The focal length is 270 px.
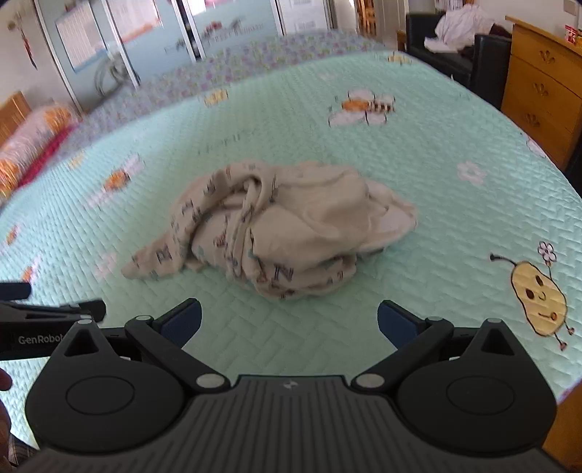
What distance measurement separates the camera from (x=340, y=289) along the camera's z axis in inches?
10.46

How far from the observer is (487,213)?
279 millimetres

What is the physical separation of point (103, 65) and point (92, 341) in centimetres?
271.0

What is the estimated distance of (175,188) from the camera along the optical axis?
0.437 metres

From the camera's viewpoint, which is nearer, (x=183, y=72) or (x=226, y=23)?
(x=183, y=72)

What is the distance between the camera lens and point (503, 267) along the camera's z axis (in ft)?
0.759

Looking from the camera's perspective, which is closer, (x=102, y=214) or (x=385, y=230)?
(x=385, y=230)

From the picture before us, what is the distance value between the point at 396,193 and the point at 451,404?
31.9 centimetres

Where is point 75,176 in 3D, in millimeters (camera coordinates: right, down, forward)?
(-676, -192, 628)

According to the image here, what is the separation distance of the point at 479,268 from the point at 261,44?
1363mm

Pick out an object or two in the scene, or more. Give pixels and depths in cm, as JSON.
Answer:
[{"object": "garment", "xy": [291, 226], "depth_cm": 21.7}]

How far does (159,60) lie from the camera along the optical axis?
1760 mm

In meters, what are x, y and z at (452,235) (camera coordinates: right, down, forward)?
(0.182, -0.003, 0.273)

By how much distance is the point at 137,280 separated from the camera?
0.322 meters

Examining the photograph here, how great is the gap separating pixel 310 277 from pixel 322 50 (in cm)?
96.5

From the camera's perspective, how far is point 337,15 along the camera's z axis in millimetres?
2805

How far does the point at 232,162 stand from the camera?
0.447 meters
